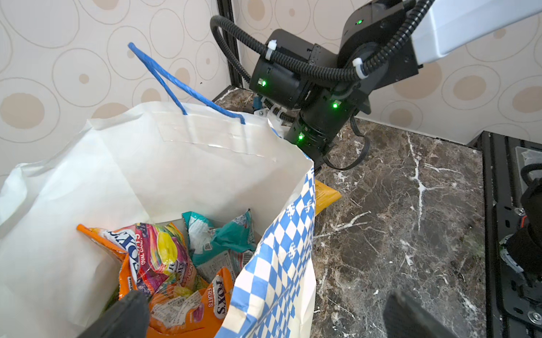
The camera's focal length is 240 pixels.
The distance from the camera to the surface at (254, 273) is sixteen centimetres.
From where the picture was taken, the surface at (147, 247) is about thirty-three centimetres away.
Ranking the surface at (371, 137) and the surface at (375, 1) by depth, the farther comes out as the surface at (371, 137).
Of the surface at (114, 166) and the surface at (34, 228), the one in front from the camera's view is the surface at (34, 228).
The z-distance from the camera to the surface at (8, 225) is twenty-one centimetres.
